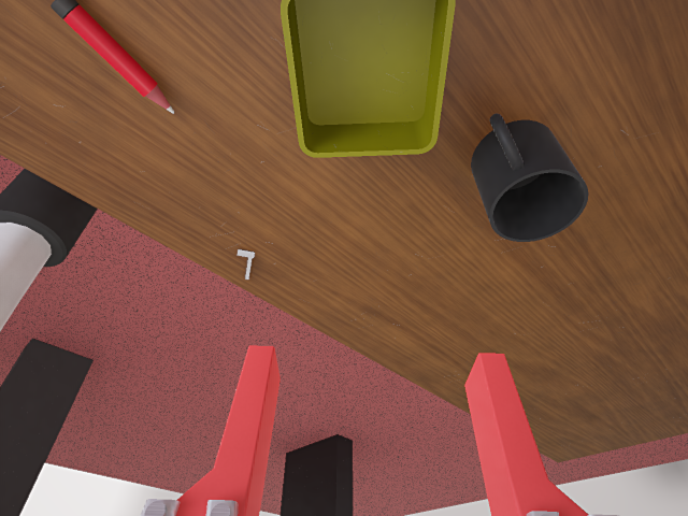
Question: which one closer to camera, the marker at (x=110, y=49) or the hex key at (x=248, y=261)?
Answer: The marker.

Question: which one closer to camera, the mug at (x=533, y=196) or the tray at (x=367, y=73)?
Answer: The tray.

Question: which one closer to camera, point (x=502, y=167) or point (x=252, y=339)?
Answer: Point (x=502, y=167).

